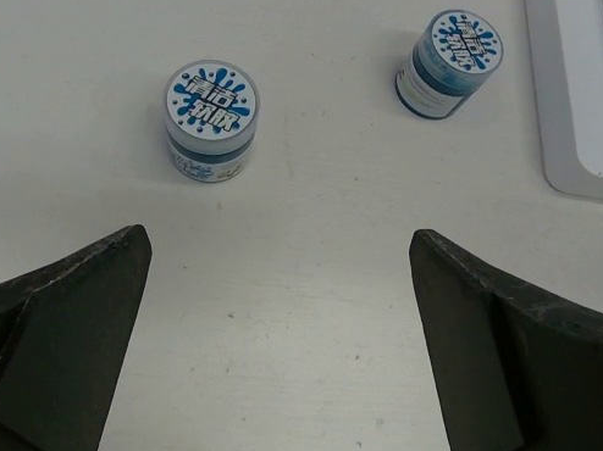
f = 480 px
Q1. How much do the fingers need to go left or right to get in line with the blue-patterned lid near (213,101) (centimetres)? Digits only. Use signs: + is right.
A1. -5.0

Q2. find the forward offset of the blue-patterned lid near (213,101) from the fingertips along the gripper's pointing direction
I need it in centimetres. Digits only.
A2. 16.1

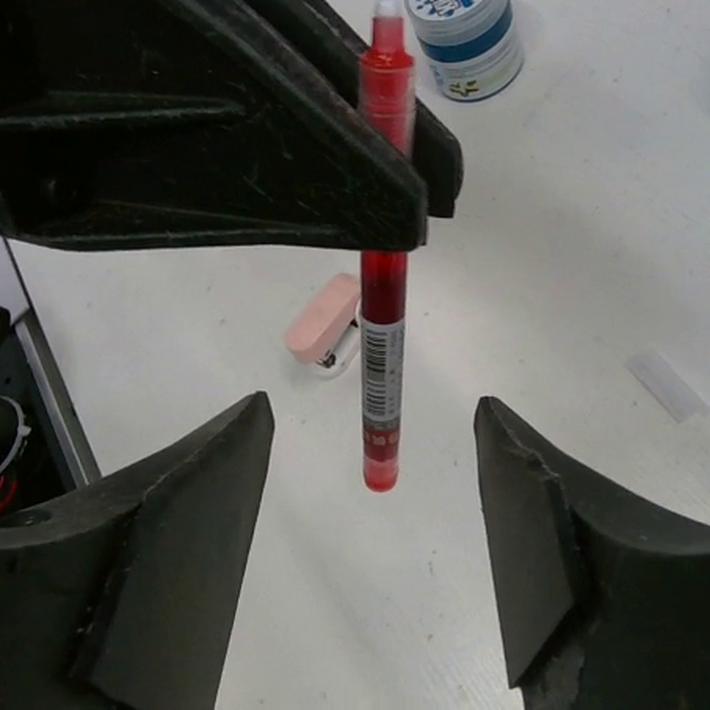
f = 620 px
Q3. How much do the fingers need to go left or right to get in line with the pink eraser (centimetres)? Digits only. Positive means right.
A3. -4.3

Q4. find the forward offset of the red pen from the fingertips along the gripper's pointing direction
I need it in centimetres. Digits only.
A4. 1.4

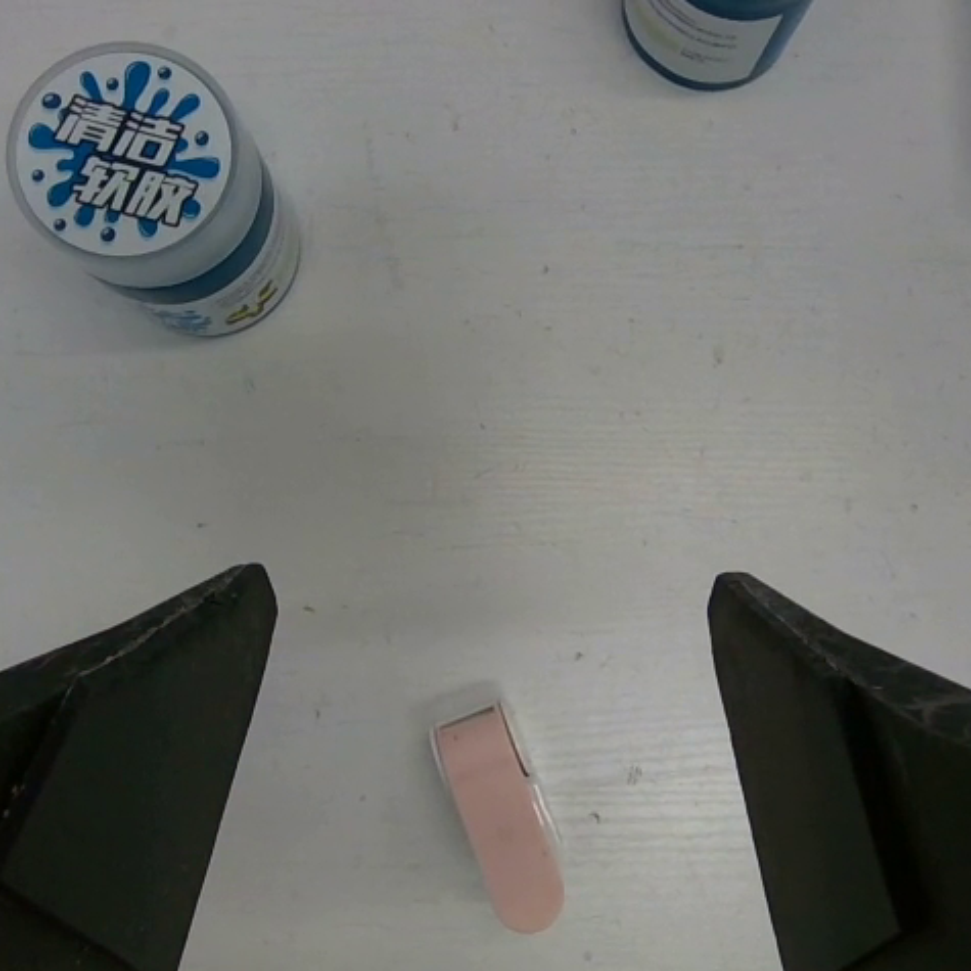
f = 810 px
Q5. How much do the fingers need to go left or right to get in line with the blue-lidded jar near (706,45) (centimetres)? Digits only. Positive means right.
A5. +6.9

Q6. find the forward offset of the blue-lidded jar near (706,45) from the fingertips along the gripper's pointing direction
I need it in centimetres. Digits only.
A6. 21.0

